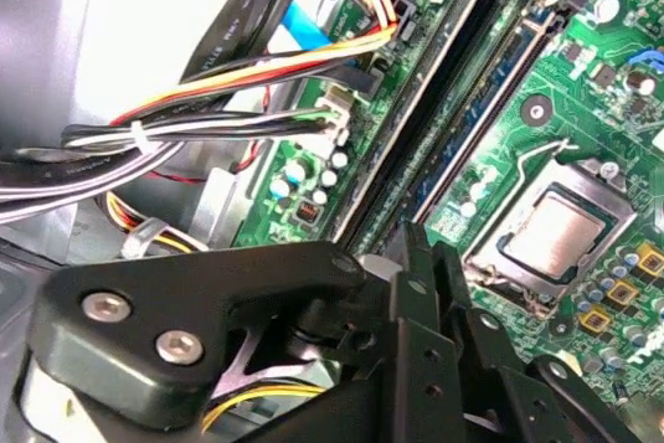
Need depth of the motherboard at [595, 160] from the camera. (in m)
About 0.192 metres.
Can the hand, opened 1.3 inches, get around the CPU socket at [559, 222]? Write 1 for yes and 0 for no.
0
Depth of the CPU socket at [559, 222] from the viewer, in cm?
About 20.4 centimetres.
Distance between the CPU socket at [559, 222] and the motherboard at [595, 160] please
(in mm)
About 28 millimetres.
